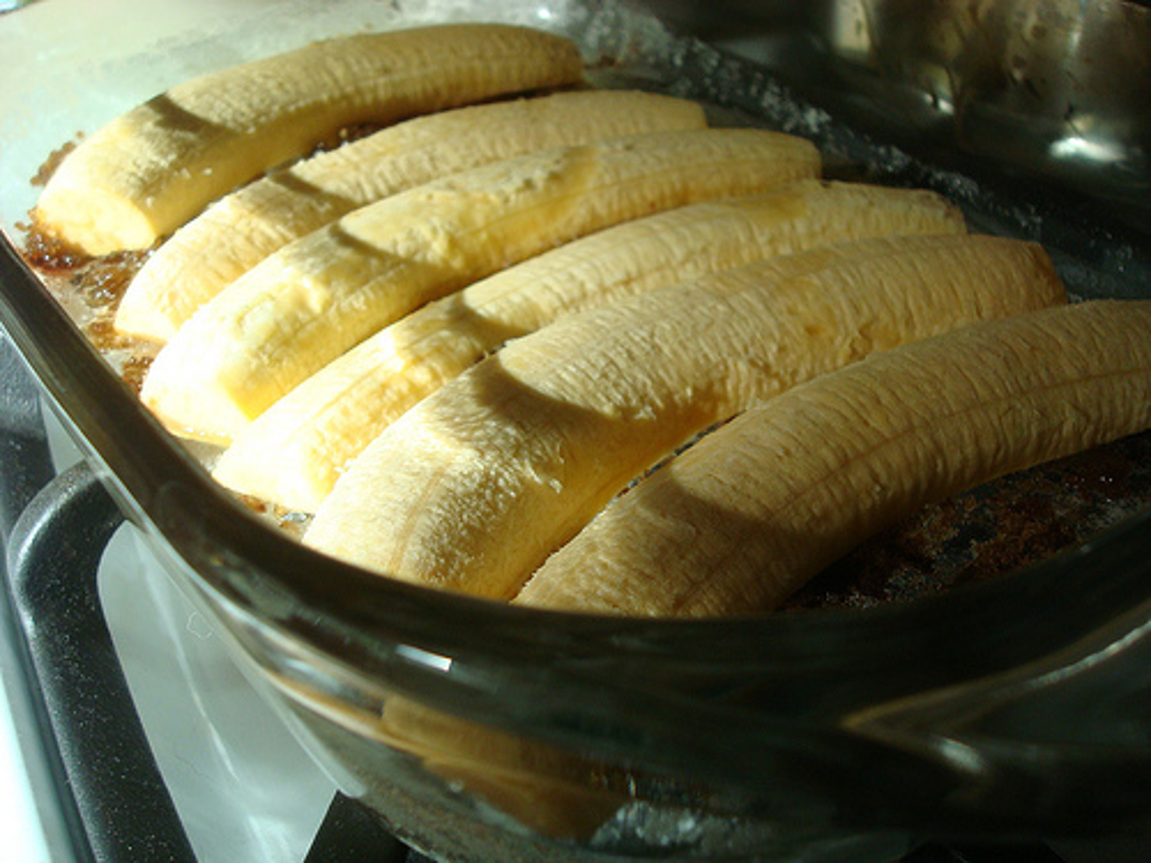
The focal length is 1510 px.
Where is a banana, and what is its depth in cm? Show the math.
Pixel: (636, 401)
Edge pixels: (305, 539), (1023, 242)
Size in the image = √((1023 − 305)² + (539 − 242)²) = 777 px
Real size ≈ 14.0 cm
Distance = focal length × real size / size in the image = 1510 × 14.0 / 777 = 27.2 cm
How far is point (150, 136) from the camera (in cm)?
33.8
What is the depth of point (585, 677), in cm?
16.8
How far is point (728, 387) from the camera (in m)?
0.282
